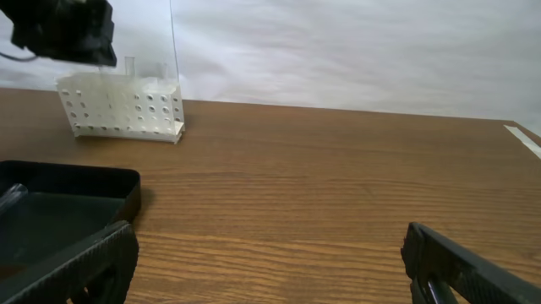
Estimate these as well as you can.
How far in front of the end effector tip, along its axis, is the rack seen at <122, 106> (cm)? Tell me briefly. -> Around 32.2 cm to go.
Lateral offset, tool tip to the tray seen at <68, 182> (cm)? Tell me briefly. -> I'd say 25.7 cm to the left.
The tray seen at <68, 182>: still ahead of the fingertips after they advance 9.9 cm in the direction they face? True or false? -> True
